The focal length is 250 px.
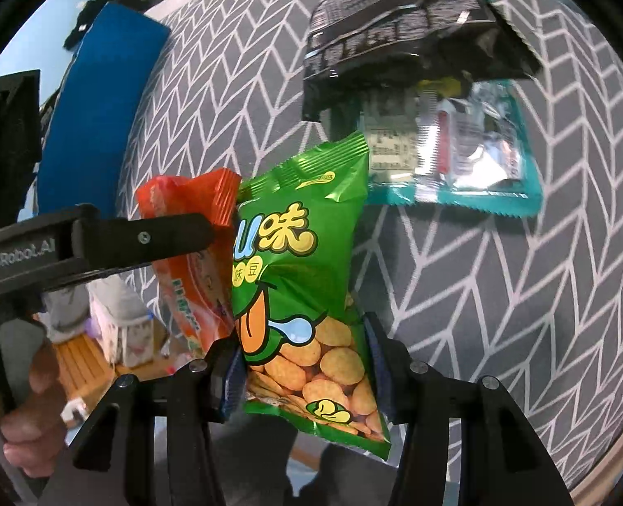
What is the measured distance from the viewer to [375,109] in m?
0.111

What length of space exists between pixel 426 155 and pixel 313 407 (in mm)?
118

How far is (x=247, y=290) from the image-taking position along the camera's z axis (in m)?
0.092

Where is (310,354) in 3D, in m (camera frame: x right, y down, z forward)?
(0.000, 0.035, 0.082)

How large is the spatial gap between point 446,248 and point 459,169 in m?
0.038

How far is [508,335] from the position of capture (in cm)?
9.6

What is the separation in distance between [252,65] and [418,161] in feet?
0.458

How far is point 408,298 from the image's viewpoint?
0.119 m

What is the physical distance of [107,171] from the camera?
22.8 cm

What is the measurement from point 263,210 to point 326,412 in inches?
3.31

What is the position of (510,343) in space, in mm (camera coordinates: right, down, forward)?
(104, 46, 95)

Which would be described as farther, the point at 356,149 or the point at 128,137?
the point at 128,137

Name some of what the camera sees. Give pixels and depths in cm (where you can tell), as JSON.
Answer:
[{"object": "blue cushion", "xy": [95, 107]}, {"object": "orange bag", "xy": [194, 269]}, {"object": "green bean-snack bag", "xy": [301, 277], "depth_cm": 8.9}]

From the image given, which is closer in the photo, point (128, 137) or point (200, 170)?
point (200, 170)

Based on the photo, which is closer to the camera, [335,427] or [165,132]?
[335,427]

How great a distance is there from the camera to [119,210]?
0.787 ft

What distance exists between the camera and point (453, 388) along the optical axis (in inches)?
2.66

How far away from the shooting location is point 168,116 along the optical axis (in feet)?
0.618
